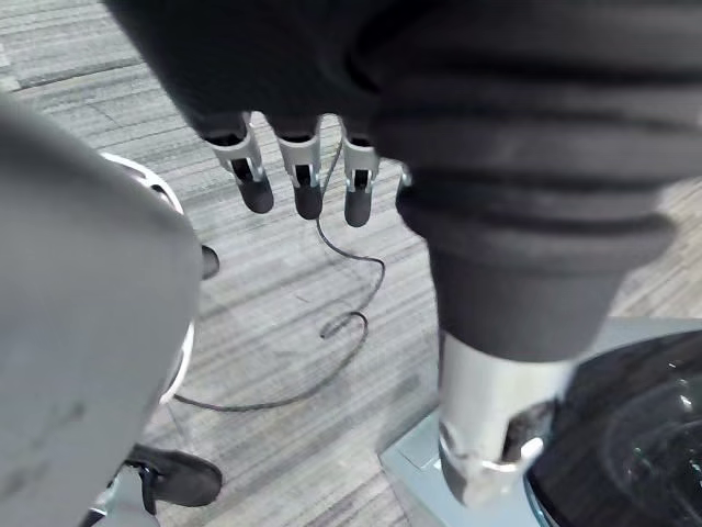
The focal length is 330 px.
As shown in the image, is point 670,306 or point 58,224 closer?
point 58,224

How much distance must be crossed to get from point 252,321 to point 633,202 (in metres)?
0.54

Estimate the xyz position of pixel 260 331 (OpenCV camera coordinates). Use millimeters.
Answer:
(-162, 93, 541)

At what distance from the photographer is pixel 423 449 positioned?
54.9cm

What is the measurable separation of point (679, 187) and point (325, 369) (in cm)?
104.2

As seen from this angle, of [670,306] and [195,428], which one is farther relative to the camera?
[670,306]

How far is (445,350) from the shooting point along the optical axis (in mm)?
80

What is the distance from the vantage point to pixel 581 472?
362mm

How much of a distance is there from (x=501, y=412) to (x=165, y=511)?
1.988ft

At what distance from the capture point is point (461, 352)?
74 mm

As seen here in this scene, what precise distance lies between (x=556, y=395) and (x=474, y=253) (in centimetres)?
4.9

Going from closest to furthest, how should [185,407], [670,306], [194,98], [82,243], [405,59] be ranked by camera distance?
[405,59] → [194,98] → [82,243] → [185,407] → [670,306]

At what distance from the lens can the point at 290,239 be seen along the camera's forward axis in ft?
1.85

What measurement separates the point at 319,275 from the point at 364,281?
8.5 cm

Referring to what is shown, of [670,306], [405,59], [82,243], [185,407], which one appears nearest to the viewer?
[405,59]

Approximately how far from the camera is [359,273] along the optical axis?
1.980ft

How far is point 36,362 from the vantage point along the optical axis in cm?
9.0

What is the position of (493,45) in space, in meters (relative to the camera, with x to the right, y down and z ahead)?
(0.018, -0.032, 0.046)

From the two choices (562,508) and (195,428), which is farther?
(195,428)

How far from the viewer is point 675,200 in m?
0.87

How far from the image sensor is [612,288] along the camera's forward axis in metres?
0.06

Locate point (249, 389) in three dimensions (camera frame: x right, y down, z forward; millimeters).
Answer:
(-176, 184, 531)

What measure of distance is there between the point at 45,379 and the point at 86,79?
625 mm
